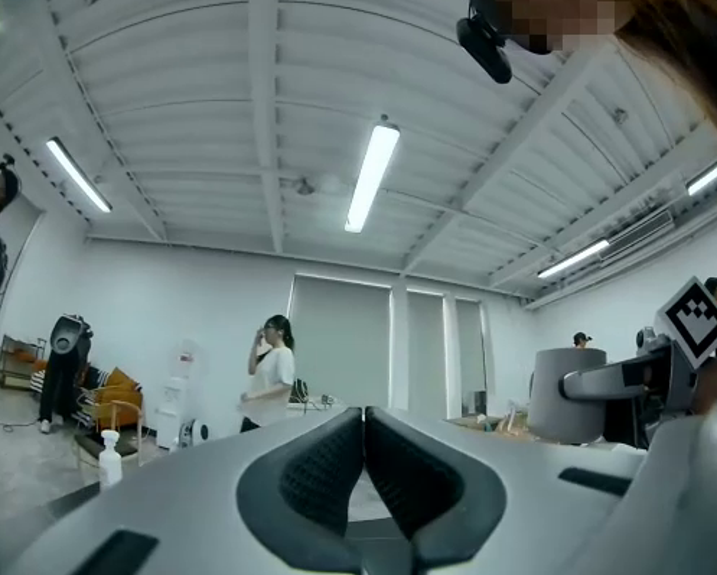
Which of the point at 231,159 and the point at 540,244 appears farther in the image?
the point at 540,244

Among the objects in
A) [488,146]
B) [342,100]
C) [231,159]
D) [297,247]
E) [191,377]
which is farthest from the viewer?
[297,247]

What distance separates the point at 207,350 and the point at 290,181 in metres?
2.639

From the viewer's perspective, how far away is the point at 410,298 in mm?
4008

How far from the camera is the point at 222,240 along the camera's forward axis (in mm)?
3248

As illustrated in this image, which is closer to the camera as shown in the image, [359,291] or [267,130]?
[267,130]

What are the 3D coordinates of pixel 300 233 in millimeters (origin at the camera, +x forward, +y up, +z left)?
(3308, 848, 895)

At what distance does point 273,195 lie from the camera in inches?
91.98

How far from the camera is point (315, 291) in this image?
363.4cm

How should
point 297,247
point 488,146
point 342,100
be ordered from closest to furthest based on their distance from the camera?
1. point 342,100
2. point 488,146
3. point 297,247

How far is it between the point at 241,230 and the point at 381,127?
2735mm

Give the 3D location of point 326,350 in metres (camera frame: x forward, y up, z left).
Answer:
(3.321, -0.987, 0.504)

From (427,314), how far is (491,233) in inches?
71.80

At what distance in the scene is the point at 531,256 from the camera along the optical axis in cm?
316.7

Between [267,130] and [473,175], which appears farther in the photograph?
[473,175]

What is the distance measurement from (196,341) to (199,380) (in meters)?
0.583

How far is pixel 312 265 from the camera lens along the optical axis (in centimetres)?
374.0

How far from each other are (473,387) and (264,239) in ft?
15.378

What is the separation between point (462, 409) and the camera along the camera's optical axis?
3468 millimetres

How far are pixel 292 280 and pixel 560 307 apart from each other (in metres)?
5.895

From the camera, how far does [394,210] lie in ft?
9.008

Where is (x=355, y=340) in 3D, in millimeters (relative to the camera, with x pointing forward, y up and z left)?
(3499, -865, 49)

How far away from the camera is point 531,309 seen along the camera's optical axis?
183.14 inches
